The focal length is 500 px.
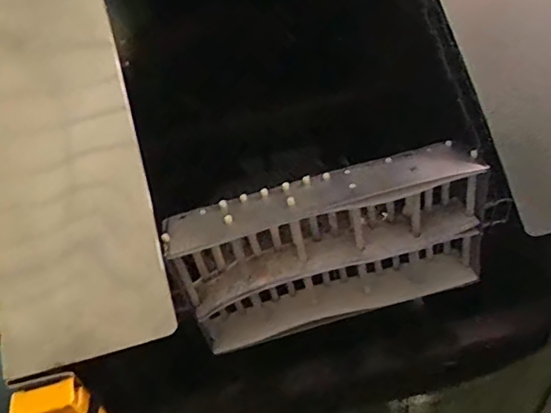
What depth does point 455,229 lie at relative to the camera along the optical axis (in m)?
0.693

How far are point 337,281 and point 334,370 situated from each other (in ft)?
0.628

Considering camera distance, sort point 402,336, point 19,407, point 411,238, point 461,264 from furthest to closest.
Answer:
1. point 402,336
2. point 461,264
3. point 411,238
4. point 19,407

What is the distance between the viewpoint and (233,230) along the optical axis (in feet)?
2.060

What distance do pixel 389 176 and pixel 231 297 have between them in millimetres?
264

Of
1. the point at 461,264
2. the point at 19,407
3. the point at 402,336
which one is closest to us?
the point at 19,407

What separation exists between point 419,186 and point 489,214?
0.167 meters

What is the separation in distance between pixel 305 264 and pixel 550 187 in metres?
0.318

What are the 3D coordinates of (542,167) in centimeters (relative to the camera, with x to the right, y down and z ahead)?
(32.7, -4.8, 61.1)

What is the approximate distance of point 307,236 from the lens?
2.344ft

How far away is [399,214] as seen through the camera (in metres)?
0.721

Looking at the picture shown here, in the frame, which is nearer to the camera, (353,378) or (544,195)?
(544,195)

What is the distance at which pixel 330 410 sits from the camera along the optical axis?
0.881m

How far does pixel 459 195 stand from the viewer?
0.717 m

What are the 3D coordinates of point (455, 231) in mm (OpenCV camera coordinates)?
(250, 35, 691)

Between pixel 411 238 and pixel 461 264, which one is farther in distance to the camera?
pixel 461 264

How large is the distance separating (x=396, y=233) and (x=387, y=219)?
0.085 feet

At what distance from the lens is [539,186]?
599 mm

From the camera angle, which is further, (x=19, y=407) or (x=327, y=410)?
(x=327, y=410)

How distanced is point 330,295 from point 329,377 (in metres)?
0.194

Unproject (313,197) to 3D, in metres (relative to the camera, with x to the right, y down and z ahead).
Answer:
(0.048, -0.012, 0.639)

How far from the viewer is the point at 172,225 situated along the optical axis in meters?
0.654

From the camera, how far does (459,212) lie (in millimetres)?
716
